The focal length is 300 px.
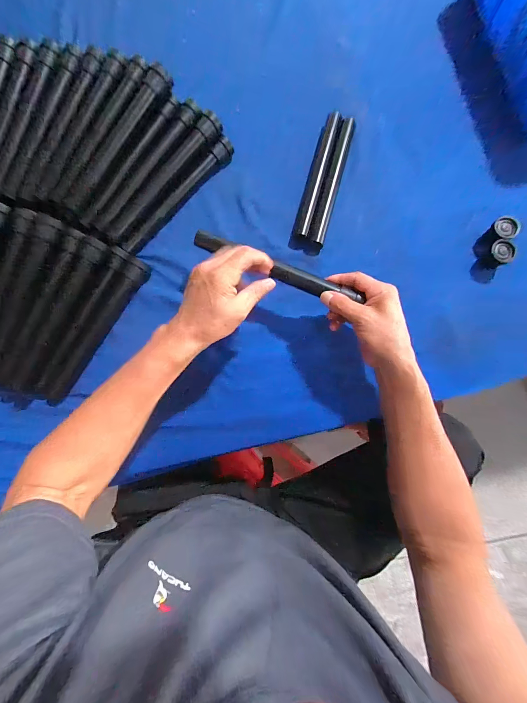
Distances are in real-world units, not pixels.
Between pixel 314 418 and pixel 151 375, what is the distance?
24.7 centimetres

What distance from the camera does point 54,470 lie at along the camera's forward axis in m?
0.296

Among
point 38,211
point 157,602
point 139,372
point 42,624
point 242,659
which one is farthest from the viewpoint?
point 38,211

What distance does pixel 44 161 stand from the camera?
1.484ft

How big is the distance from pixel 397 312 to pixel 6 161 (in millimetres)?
605

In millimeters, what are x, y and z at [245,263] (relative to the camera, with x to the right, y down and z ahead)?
(-20, -95, 326)

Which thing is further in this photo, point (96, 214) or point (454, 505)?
point (96, 214)

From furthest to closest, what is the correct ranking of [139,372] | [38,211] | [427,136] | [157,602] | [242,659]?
1. [427,136]
2. [38,211]
3. [139,372]
4. [157,602]
5. [242,659]

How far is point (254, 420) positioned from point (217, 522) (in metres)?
0.148

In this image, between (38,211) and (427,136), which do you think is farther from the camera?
(427,136)

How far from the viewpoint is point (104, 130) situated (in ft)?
1.477

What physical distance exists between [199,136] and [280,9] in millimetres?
331

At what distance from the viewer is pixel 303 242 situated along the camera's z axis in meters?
0.473

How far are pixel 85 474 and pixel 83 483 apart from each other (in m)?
0.013

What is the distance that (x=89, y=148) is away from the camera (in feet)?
1.481

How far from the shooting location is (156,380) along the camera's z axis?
33.9 centimetres

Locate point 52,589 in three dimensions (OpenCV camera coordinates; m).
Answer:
(-0.140, 0.158, 0.200)

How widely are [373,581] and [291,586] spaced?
97.9cm

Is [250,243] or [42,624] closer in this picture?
[42,624]

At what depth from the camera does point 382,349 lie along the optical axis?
354mm

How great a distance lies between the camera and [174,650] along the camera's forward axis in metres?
0.194

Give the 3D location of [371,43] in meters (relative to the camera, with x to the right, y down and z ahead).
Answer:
(0.189, -0.537, 0.524)

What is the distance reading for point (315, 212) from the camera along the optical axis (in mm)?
471
